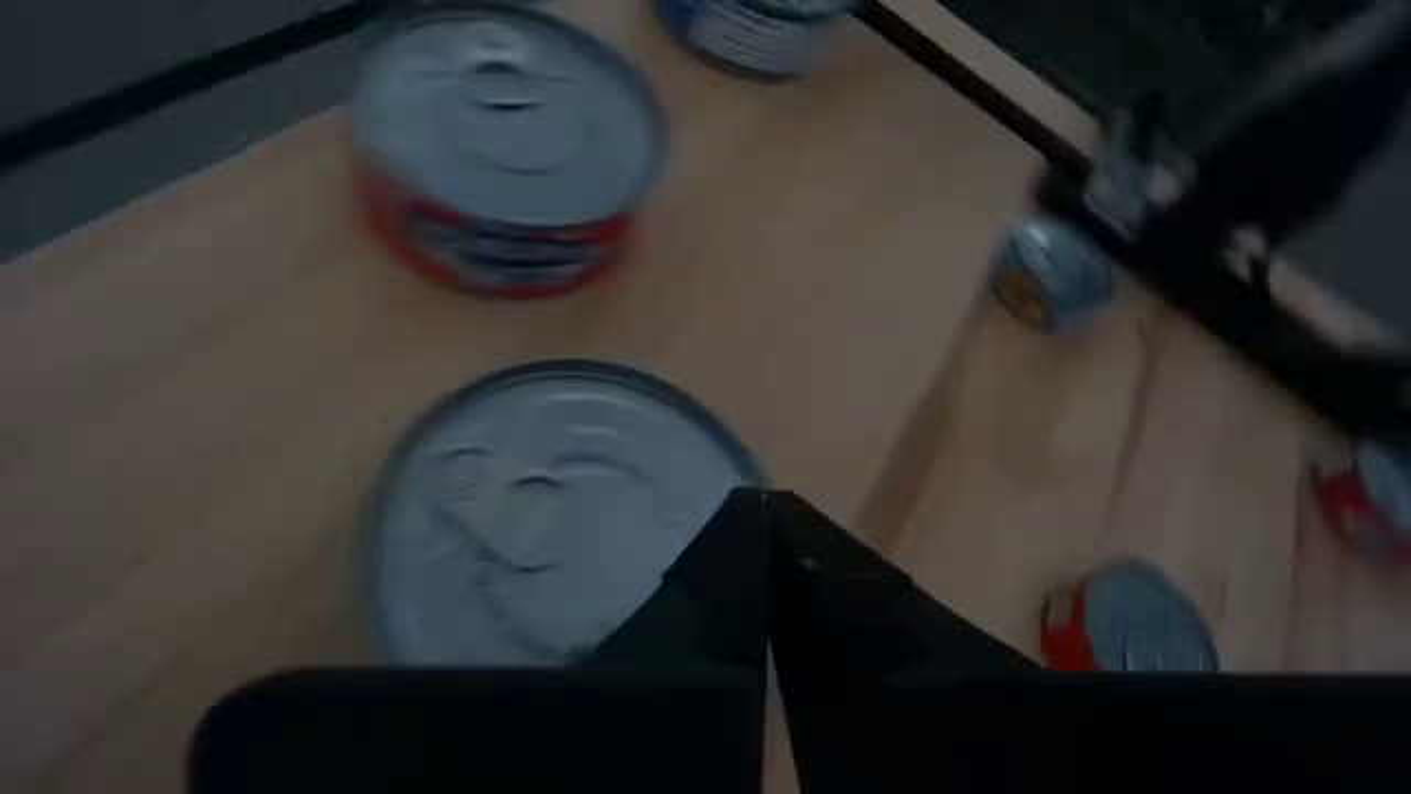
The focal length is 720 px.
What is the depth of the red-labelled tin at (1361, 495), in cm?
52.0
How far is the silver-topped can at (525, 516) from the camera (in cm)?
14.0
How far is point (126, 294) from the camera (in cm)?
16.5
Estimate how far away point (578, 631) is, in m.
0.129
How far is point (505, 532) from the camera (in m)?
0.132
